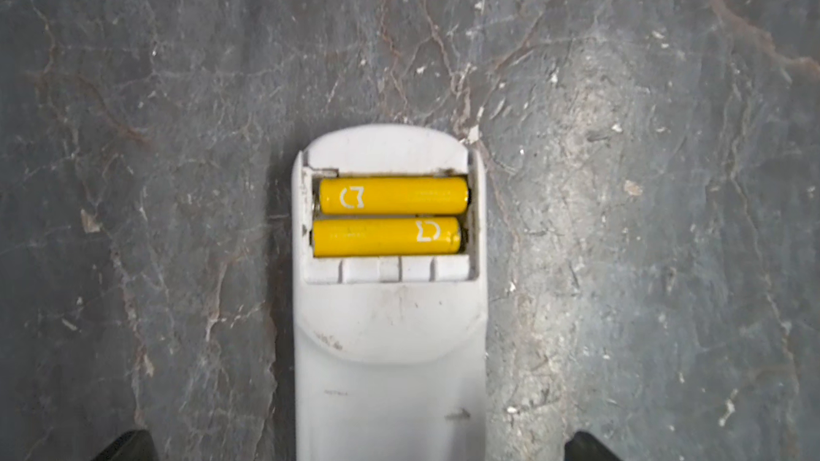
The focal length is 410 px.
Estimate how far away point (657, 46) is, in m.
0.136
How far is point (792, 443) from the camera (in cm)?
13.5
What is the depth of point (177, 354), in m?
0.131
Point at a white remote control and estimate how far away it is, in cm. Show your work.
Pixel: (390, 409)
Opposite edges: (294, 365), (485, 363)
Size in pixels = sqrt((485 - 294)^2 + (365 - 363)^2) = 191 px
Actual size ≈ 5.4 cm
Depth = focal length * actual size / size in pixels = 410 * 5.4 / 191 = 11.6 cm
